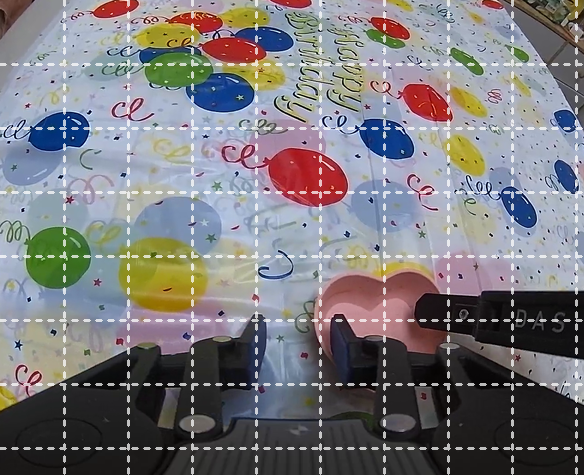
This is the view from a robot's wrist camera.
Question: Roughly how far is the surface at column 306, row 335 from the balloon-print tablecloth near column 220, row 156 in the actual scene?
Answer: That's roughly 11.9 centimetres.

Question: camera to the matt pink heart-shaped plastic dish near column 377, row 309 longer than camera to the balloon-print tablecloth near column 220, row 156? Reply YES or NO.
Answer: NO

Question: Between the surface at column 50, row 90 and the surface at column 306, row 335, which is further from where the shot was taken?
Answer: The surface at column 50, row 90 is further away.

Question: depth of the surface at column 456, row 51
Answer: It's about 33.5 centimetres away.

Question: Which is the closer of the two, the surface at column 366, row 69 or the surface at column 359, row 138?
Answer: Going with the surface at column 359, row 138.

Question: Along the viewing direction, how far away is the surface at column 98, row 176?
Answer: Roughly 18.4 centimetres from the viewpoint.

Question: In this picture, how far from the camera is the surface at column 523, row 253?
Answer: About 23.0 centimetres.

